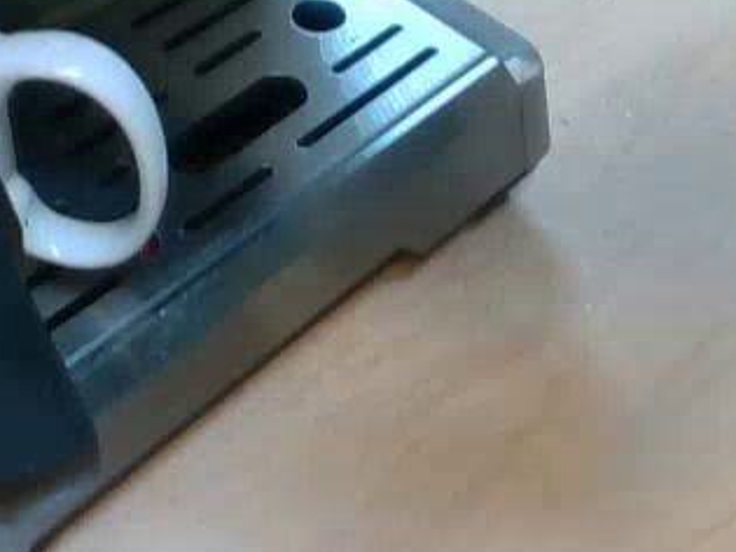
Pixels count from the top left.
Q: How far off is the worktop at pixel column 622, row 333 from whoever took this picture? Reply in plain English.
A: Looks like 47.6 cm.
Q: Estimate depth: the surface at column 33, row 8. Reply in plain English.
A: Roughly 45.5 cm from the viewpoint.
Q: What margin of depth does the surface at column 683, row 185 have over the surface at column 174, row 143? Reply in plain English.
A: Just about 8.3 cm.
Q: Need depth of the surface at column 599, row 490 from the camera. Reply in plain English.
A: That's 43.6 cm.
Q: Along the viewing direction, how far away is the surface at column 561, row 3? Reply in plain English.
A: Estimated at 58.4 cm.
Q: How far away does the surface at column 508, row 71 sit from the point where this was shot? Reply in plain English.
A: Close to 47.2 cm.
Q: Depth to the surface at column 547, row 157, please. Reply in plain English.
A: Roughly 52.6 cm from the viewpoint.
